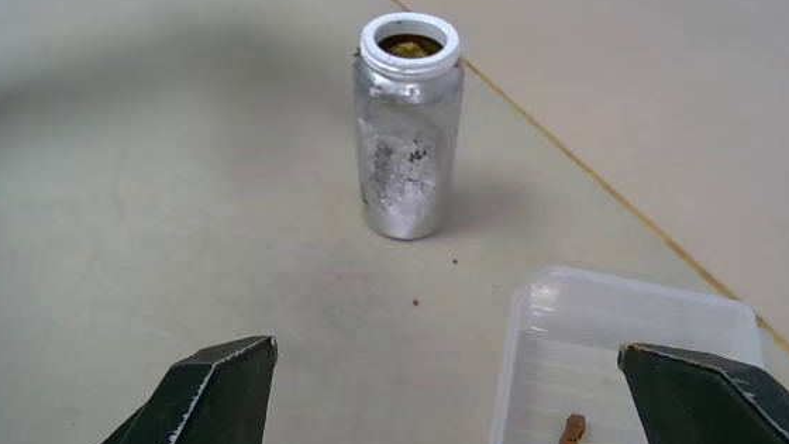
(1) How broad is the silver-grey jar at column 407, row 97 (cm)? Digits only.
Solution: 5.0
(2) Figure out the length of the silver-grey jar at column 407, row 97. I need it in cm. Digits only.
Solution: 11.3
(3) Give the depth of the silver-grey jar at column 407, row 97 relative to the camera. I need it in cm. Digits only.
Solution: 25.5
